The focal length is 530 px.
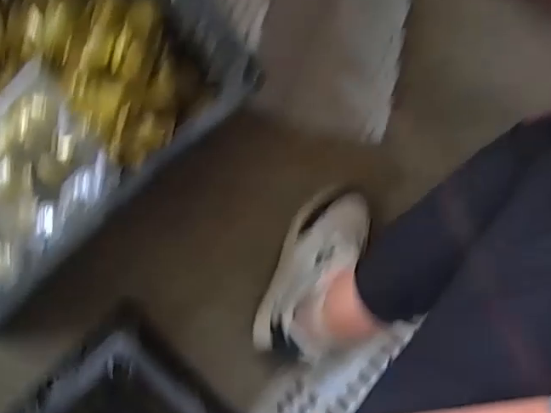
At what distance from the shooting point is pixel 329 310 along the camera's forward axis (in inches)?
22.44

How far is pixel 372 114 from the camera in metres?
0.737

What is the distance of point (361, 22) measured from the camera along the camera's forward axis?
0.736 meters

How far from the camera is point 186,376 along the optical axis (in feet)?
2.241

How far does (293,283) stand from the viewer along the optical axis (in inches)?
25.21
